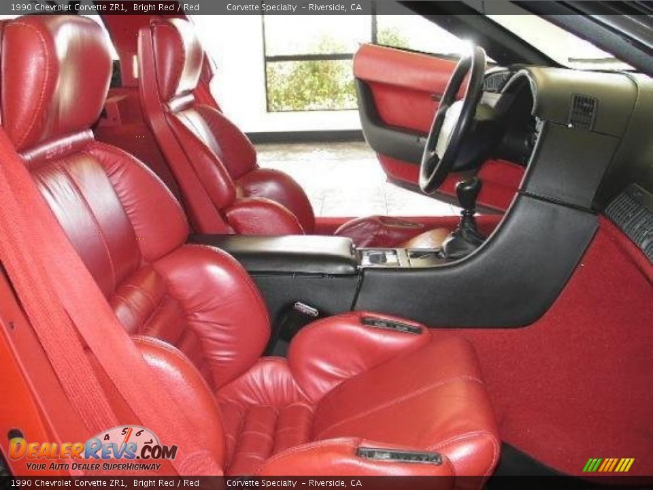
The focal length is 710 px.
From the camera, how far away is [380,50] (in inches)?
117

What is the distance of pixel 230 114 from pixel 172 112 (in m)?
5.21

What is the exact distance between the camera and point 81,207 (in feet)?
4.68

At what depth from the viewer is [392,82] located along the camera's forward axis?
298 centimetres

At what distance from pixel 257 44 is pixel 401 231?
5025 millimetres

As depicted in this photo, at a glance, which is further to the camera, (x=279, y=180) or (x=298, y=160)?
(x=298, y=160)

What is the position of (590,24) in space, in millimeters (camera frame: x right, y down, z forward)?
(459, -383, 1238)

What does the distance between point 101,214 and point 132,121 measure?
63.8 inches

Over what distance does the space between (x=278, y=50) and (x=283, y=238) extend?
5.67 meters

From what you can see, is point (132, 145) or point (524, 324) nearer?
point (524, 324)

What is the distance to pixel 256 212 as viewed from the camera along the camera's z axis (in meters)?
2.54

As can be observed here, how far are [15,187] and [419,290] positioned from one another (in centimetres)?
105

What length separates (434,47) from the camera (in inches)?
289

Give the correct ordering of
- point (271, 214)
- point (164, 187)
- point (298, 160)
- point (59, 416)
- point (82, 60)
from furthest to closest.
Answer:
point (298, 160) > point (271, 214) > point (164, 187) > point (82, 60) > point (59, 416)

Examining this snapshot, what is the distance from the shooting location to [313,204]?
5035mm

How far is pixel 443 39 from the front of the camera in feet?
24.0

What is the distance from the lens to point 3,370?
105 centimetres

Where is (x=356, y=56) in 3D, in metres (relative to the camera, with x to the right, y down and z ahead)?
(0.13, -0.80, 3.03)

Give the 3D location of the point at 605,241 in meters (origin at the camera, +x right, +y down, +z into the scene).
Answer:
(0.65, -0.01, 1.67)

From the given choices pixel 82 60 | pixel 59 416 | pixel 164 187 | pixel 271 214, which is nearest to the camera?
pixel 59 416

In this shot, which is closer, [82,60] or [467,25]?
[82,60]

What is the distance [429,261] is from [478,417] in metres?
0.66

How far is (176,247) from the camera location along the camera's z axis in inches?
67.2
